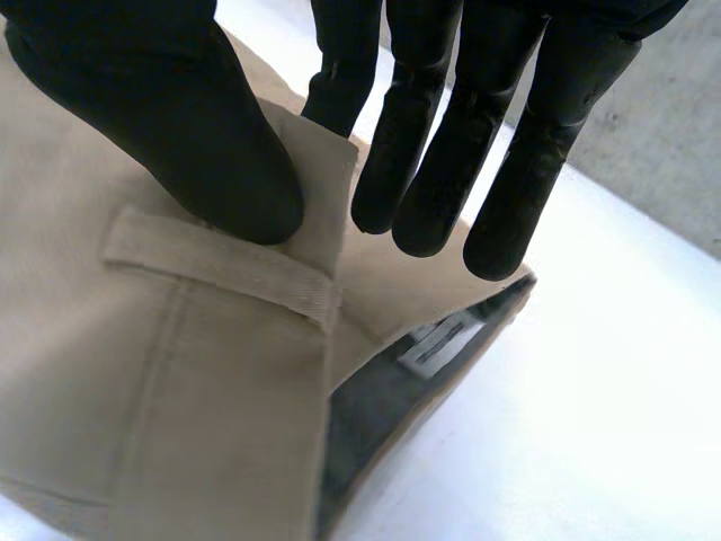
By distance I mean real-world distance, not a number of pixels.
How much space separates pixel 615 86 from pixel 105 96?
63.4 cm

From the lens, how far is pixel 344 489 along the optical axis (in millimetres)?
157

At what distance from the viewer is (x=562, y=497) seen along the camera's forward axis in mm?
190

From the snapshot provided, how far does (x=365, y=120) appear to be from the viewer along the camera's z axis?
0.454 meters

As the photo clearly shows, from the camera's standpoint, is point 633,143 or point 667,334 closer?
point 667,334

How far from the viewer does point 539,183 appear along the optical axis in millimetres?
113

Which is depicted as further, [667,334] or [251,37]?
[251,37]

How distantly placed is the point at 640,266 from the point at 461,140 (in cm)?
38.6

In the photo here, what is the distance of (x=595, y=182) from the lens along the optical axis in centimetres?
59.2

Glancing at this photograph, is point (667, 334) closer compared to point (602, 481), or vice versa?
point (602, 481)

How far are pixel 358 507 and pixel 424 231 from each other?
0.100m

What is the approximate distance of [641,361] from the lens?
294 mm

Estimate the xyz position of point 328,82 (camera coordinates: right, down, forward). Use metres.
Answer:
(-0.009, -0.061, 0.146)

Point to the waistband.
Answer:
(215,265)

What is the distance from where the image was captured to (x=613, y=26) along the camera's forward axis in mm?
90

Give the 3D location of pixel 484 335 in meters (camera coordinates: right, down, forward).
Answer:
(0.070, 0.037, 0.243)

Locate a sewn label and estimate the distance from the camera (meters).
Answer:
(434, 344), 0.225 meters

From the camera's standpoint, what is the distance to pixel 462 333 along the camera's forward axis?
0.238 m

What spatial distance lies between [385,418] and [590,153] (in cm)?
54.5
